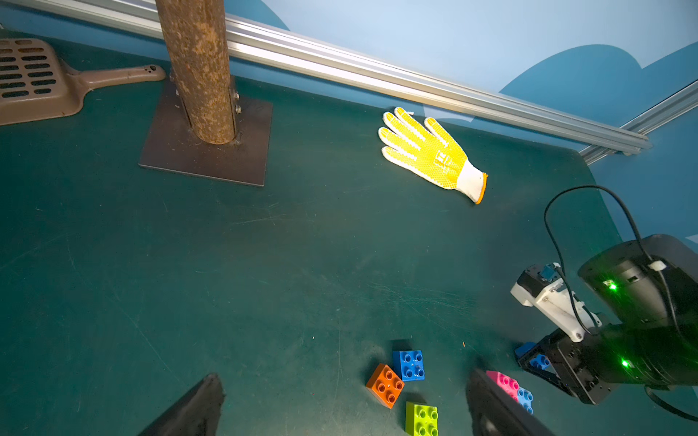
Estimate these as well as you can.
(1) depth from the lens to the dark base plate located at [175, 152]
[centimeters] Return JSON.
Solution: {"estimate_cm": 31.0}
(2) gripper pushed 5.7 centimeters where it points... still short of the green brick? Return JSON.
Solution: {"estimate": true}
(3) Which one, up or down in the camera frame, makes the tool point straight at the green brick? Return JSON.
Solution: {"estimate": "down"}
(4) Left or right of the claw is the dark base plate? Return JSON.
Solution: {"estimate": "left"}
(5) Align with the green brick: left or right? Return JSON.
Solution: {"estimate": "right"}
